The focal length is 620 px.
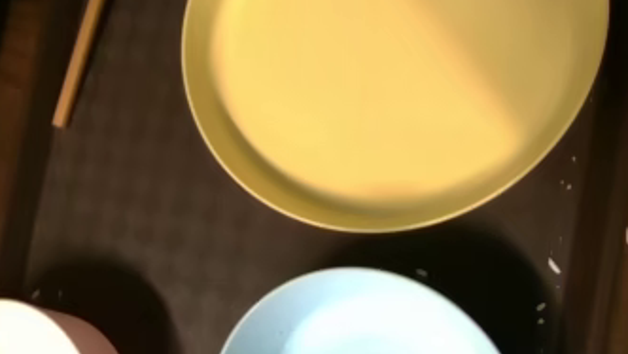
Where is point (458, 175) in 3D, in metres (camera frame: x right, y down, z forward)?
(0.061, -0.001, 0.270)

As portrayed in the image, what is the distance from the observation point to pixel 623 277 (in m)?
0.251

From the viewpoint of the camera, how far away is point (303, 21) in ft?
0.989

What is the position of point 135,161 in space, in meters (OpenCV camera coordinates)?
(-0.096, -0.008, 0.322)

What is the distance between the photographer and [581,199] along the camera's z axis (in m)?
0.259

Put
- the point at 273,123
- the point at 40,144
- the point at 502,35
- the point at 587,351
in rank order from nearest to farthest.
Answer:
the point at 587,351 → the point at 502,35 → the point at 273,123 → the point at 40,144

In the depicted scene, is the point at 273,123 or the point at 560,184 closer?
the point at 560,184

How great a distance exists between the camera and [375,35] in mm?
291

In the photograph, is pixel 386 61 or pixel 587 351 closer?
pixel 587 351

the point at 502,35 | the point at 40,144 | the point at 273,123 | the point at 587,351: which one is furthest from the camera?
the point at 40,144

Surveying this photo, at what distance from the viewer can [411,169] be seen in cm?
27.7

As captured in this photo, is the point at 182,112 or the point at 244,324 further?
the point at 182,112

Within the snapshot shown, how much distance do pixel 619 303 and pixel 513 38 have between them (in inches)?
4.54

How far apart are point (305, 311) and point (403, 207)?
6.3 centimetres

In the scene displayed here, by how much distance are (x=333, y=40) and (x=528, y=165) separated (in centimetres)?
10.6

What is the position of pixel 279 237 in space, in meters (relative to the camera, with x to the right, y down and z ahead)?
(-0.017, 0.029, 0.294)

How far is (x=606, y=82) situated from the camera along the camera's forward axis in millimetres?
262

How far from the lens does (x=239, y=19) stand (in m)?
0.309

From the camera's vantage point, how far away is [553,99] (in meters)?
0.258

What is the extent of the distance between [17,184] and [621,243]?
308mm

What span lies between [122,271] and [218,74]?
115mm

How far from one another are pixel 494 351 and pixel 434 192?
0.233 ft

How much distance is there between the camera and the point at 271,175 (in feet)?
0.963
